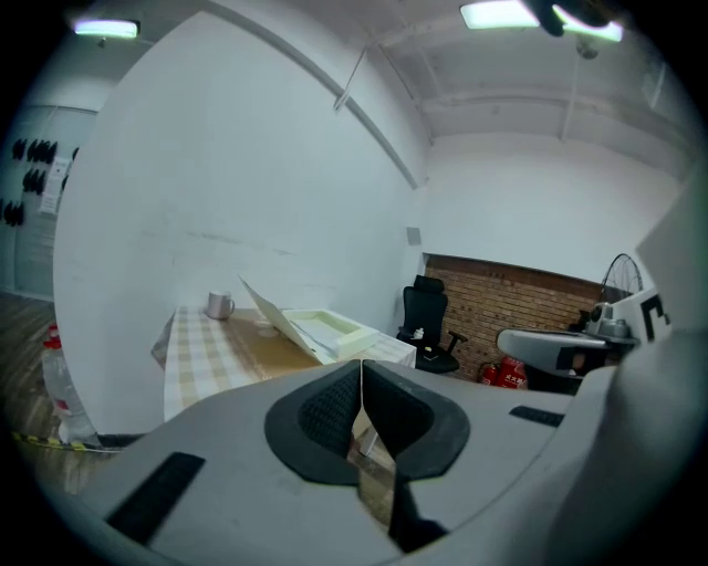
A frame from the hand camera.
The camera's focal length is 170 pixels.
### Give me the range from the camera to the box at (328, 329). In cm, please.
About 67.7 cm

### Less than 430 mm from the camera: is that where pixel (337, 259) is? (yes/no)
No

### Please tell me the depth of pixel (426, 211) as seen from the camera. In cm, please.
About 174.9 cm

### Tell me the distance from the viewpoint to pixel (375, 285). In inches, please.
About 57.1 in

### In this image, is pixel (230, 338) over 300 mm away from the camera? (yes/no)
Yes

